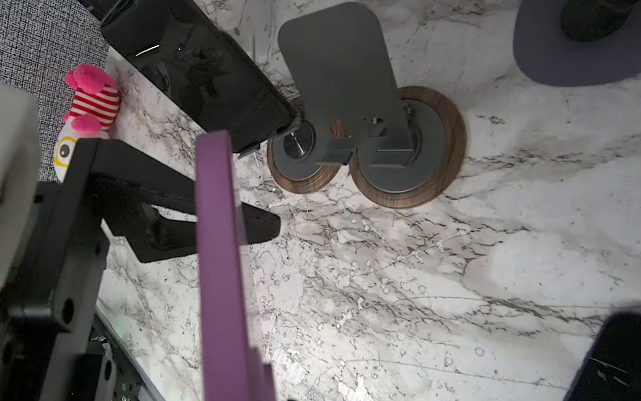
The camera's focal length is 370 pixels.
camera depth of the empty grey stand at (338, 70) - 23 centimeters
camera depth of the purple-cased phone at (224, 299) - 6 centimeters
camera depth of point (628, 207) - 25 centimeters
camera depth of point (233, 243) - 6 centimeters
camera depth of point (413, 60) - 33 centimeters
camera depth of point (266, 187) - 40 centimeters
